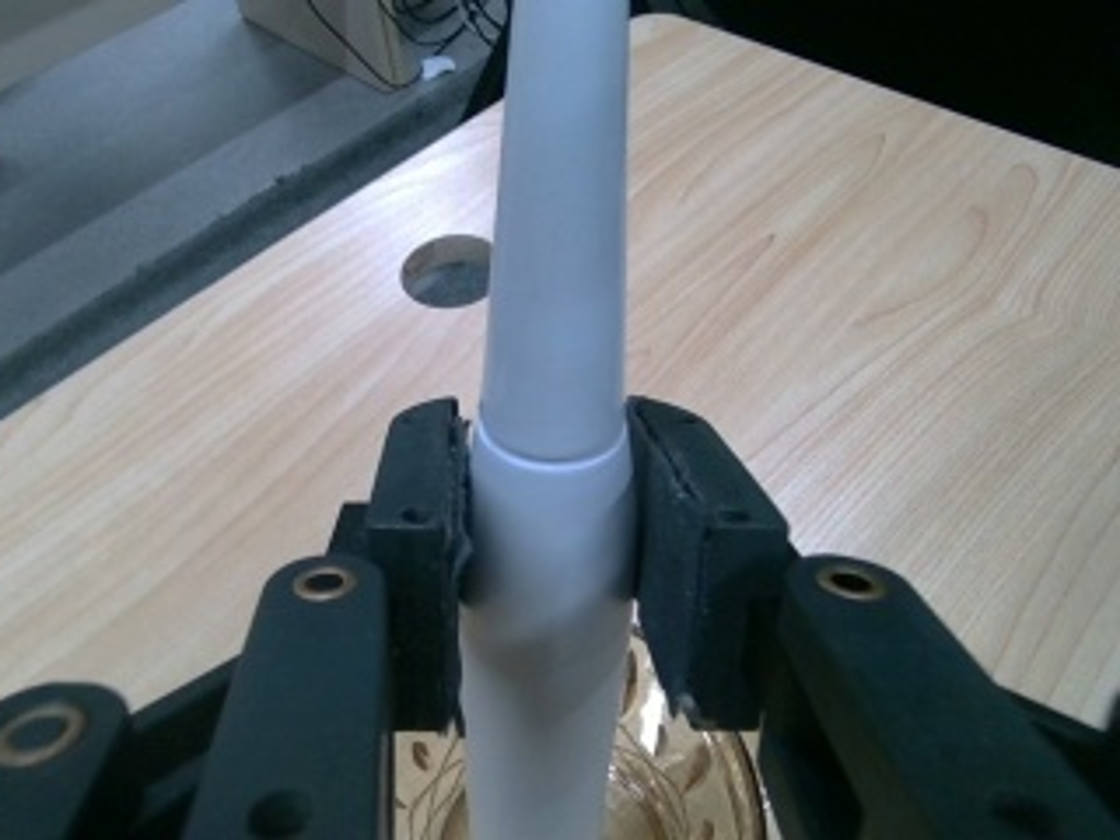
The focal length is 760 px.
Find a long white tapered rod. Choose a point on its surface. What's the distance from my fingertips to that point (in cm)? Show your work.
Where the fingertips would meet: at (530, 470), depth ≈ 11.4 cm
Long white tapered rod: at (544, 621), depth ≈ 9.4 cm
Ahead = object depth − fingertip depth = 9.4 − 11.4 = -2.0 cm
Right of the fingertips ≈ 0.0 cm
Down from the fingertips ≈ 1.7 cm
Straight-line distance = √(ahead² + right² + down²) = √((-2.0)² + 0.0² + 1.7²) = 2.6 cm
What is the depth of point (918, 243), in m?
0.34
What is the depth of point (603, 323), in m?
0.08
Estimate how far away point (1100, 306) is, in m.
0.30
